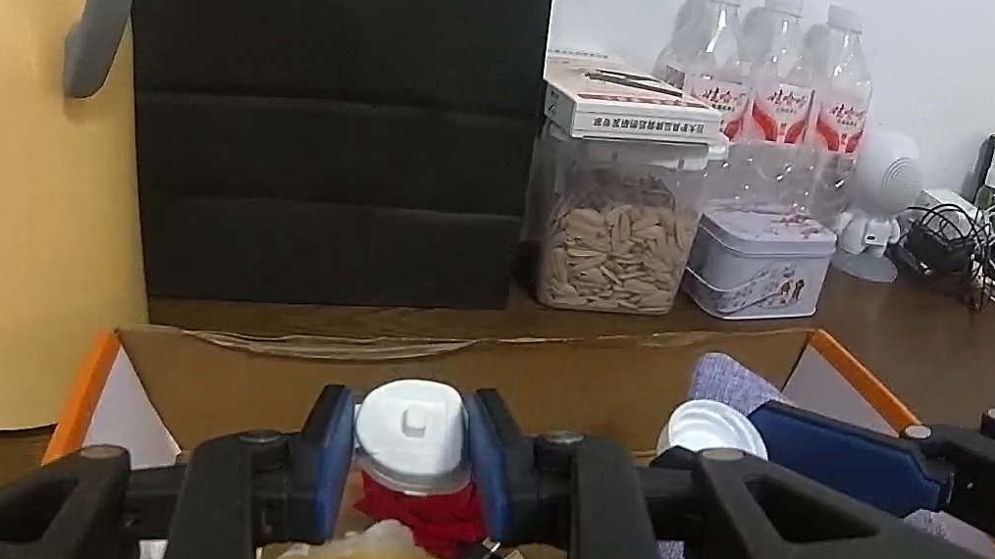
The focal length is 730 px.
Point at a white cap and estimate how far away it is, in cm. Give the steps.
Position in the image: (409, 426)
Endpoints: (405, 379), (416, 494)
Span in pixels = sqrt((416 - 405)^2 + (494 - 379)^2) = 116 px
Physical span ≈ 2.3 cm
Depth = focal length * physical span / span in pixels = 730 * 2.3 / 116 = 14.5 cm
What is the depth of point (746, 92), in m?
0.516
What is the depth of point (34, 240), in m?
0.282
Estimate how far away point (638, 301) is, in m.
0.473
